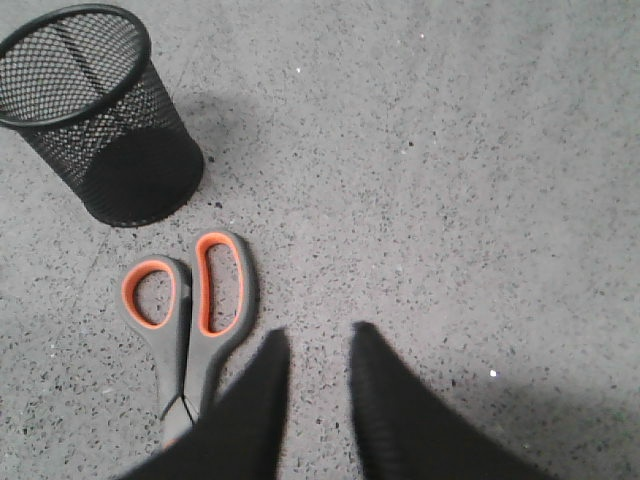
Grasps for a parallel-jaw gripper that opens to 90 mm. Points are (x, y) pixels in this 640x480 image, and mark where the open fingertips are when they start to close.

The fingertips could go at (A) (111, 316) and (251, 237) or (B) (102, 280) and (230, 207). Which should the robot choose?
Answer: A

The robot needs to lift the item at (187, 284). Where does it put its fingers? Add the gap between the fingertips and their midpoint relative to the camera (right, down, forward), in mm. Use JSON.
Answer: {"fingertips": [[128, 352], [269, 271]], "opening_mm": 86, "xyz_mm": [-68, 45, 272]}

